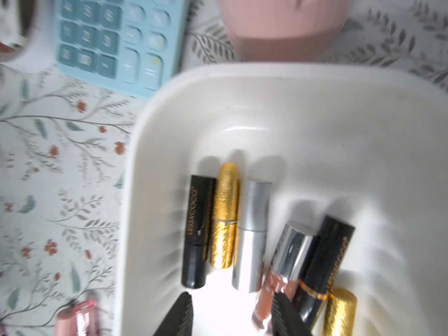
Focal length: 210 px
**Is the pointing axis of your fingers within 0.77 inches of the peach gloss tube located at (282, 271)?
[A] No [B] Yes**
[A]

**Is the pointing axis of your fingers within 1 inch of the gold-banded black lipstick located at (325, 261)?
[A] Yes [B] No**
[B]

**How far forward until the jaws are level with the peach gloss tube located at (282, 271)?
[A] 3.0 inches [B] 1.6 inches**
[B]

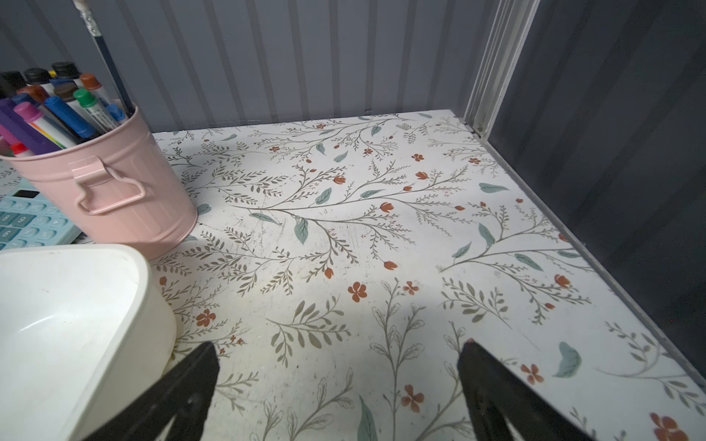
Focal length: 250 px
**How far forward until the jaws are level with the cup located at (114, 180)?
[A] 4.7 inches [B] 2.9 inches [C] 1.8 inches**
[A]

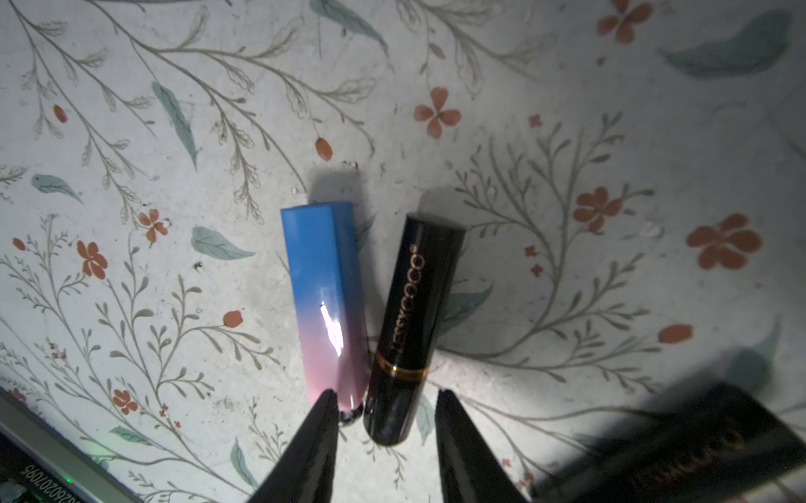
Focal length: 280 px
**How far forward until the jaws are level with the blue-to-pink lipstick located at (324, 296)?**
0.5 inches

